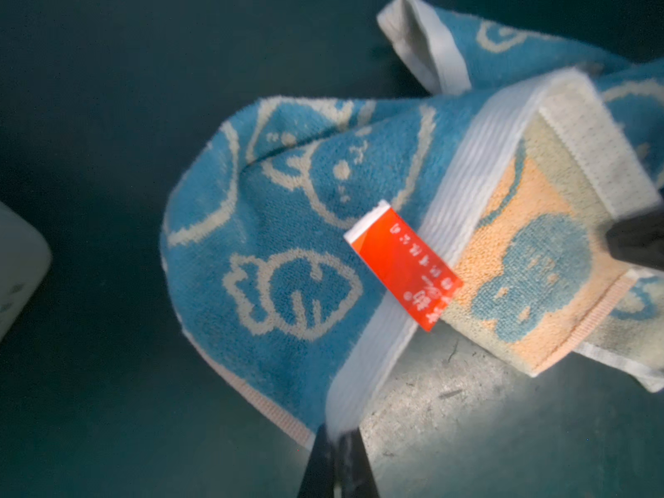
Query: Work out how far the red label at (404, 271) is from the camera's viewpoint. (Unit: inches) Just the number.
Result: 3.5
Query: Distance from pixel (273, 43) to the red label at (404, 271)? (Unit: inches) Just the number.
Result: 5.3
Query: Estimate the distance between the camera and pixel (554, 125). (Unit: inches) Just the number.
Result: 4.1
Query: Give me the depth of pixel (493, 268). (Unit: inches) Just the number.
Result: 4.7
Query: the depth at pixel (273, 43)? (Unit: inches) Just the number.
Result: 5.9
Query: From the camera's viewpoint, is pixel (543, 92) closer in than pixel (410, 30)?
Result: yes
